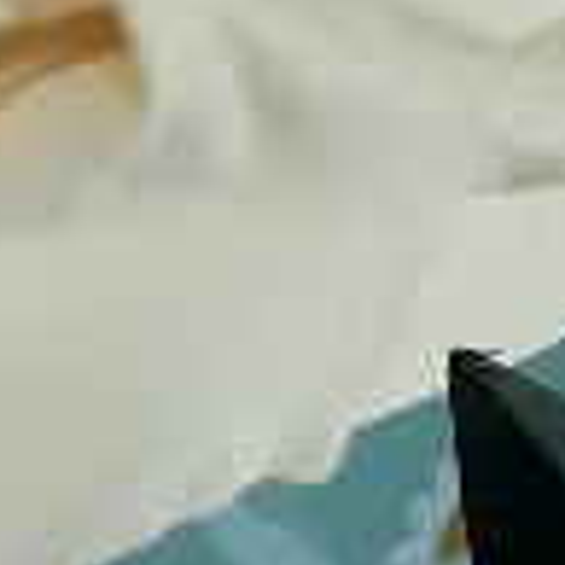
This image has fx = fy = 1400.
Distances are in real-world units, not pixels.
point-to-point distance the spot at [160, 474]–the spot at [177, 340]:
0.041 meters.
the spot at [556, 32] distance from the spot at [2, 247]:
0.228 meters.
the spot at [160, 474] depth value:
0.359 meters.
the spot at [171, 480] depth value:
0.366 meters.
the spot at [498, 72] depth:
0.418 meters.
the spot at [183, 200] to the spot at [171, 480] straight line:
0.086 meters.
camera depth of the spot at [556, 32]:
0.440 meters.
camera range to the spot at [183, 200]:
0.315 meters.
